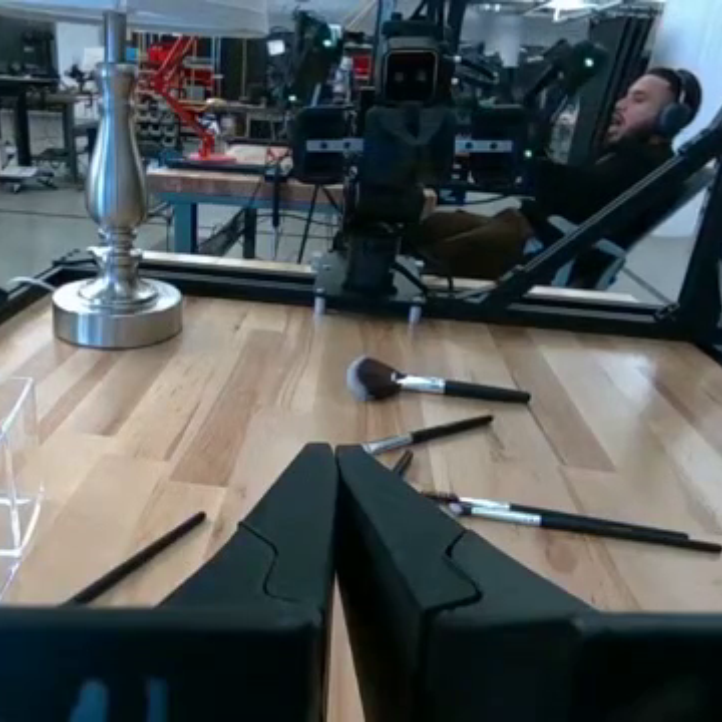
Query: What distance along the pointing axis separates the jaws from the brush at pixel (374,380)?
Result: 41.4 cm forward.
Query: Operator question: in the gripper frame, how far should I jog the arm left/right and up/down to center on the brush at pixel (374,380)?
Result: It's 6.4 cm to the right and 14.0 cm down in the gripper's frame.
